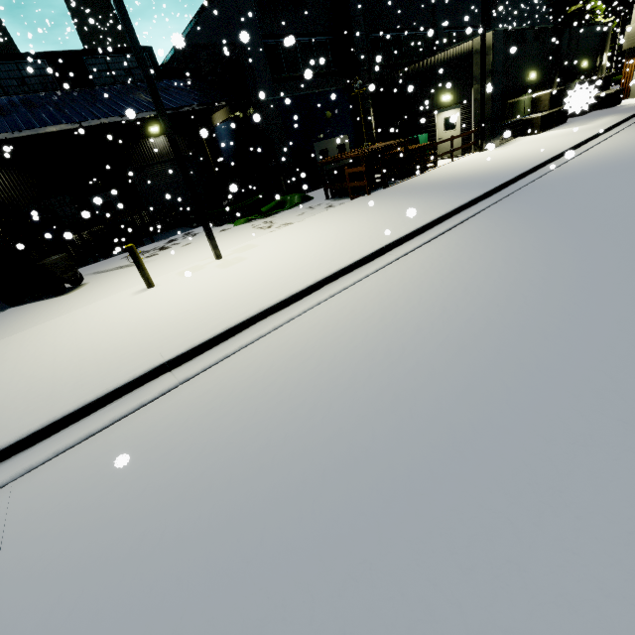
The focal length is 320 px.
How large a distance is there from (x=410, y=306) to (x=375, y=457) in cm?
278

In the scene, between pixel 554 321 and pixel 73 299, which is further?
pixel 73 299

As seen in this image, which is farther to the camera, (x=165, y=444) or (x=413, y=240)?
(x=413, y=240)

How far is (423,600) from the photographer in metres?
1.93

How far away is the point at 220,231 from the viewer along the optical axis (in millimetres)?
14750

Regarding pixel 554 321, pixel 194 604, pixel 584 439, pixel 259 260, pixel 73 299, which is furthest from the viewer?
pixel 73 299

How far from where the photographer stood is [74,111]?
1473cm

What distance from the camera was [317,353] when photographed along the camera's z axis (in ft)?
14.7

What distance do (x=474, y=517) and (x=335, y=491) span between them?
1043 millimetres

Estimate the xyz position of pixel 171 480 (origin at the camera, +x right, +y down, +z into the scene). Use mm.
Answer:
(-1447, 1613, 3139)

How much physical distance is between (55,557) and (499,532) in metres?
3.58

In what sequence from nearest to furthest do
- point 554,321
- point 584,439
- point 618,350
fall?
point 584,439 < point 618,350 < point 554,321

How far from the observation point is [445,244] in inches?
277

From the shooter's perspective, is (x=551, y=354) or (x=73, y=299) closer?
(x=551, y=354)

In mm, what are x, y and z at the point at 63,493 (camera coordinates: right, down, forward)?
(-2643, 1836, 3311)

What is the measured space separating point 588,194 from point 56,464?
1150cm

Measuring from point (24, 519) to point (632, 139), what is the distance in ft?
64.3

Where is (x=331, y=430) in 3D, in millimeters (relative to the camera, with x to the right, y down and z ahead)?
(146, 1144, 3227)

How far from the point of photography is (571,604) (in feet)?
5.83

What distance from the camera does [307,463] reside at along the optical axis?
2.95 m

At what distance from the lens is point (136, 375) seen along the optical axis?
179 inches

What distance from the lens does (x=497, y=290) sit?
4852 mm

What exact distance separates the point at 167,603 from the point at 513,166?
47.7 feet
